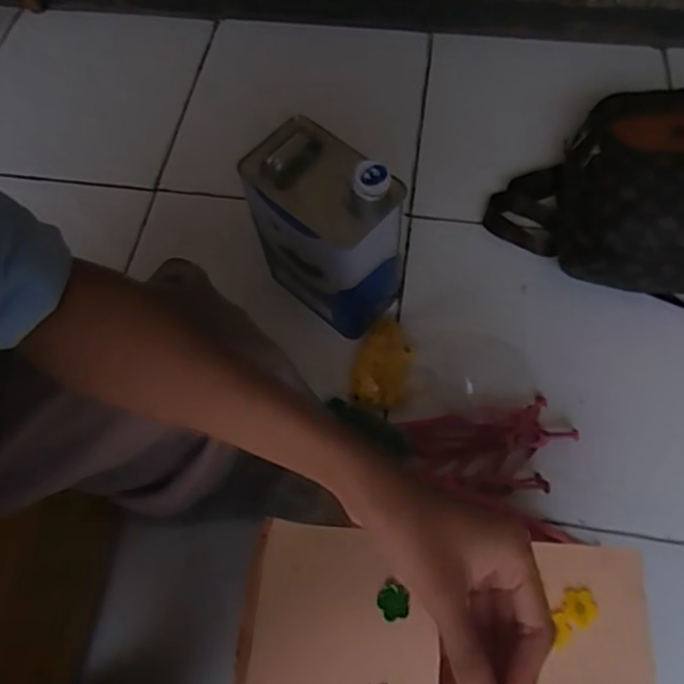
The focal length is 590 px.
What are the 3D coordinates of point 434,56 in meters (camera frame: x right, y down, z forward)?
(0.161, -0.505, 0.969)

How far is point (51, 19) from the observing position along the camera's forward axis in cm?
101.6

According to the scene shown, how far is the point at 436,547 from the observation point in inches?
11.23

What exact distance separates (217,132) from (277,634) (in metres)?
0.930

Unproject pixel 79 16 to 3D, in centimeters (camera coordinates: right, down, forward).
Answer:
(-47.9, -59.9, 101.0)

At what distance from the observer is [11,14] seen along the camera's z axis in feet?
3.300

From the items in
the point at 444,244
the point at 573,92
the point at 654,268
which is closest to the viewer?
the point at 654,268

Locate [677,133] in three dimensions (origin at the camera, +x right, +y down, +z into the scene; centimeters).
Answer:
(40.2, -25.5, 67.5)

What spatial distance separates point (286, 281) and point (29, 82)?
747 mm

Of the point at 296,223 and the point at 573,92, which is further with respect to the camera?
the point at 573,92

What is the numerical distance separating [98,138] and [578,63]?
36.25 inches

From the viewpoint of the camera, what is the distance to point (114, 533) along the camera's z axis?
682 mm

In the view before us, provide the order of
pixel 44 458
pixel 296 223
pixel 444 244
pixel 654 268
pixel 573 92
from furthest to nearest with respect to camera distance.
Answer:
pixel 573 92
pixel 444 244
pixel 654 268
pixel 296 223
pixel 44 458

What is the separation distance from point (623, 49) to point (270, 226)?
69.0 cm

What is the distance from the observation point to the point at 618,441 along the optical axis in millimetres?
714

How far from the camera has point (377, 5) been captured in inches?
36.36

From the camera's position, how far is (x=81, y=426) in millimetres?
389

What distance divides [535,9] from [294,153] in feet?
1.865

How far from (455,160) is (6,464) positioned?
89.5 centimetres

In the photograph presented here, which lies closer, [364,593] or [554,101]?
[364,593]

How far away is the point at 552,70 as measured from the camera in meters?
0.947

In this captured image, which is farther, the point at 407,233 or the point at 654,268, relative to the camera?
the point at 407,233

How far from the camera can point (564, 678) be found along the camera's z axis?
0.431m
